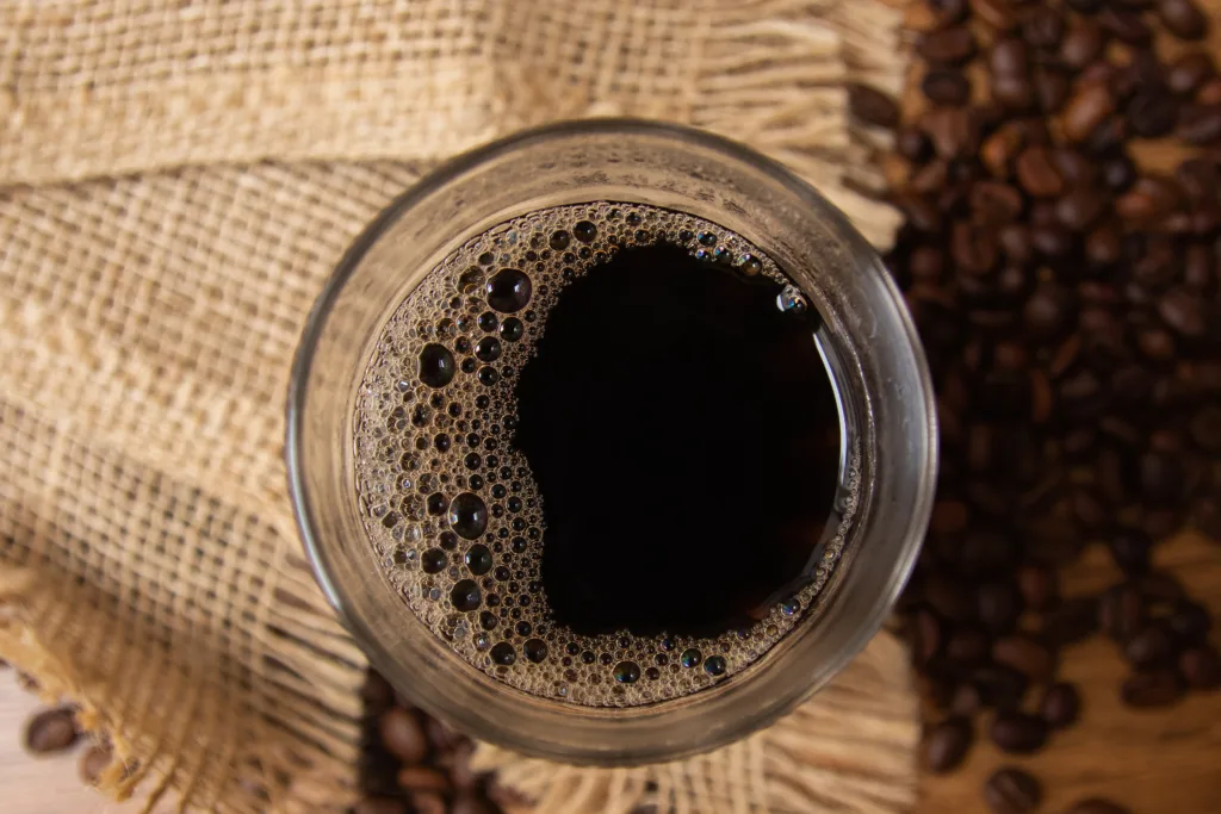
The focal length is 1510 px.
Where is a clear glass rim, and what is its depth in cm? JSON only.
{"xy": [695, 700], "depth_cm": 19.5}
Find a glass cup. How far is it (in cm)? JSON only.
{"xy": [848, 349], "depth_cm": 20.1}
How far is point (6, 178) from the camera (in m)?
0.22
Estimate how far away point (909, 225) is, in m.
0.23
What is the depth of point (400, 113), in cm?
21.7
